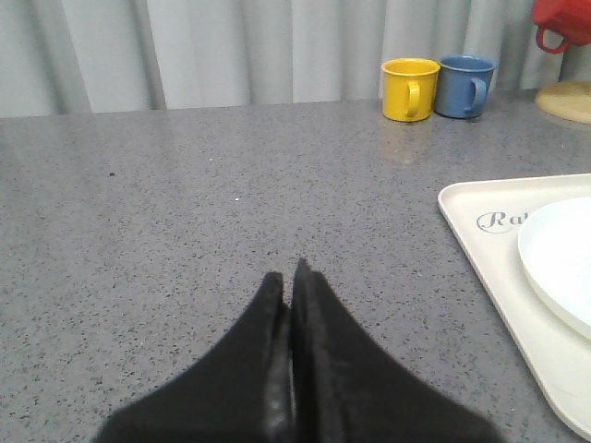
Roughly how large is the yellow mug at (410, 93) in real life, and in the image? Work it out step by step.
Actual size: about 9.2 cm
Edge pixels: (410, 58), (410, 121)
Size in pixels = 121 - 58 = 63 px
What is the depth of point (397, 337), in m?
0.31
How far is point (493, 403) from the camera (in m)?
0.27
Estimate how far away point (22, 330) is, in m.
0.33
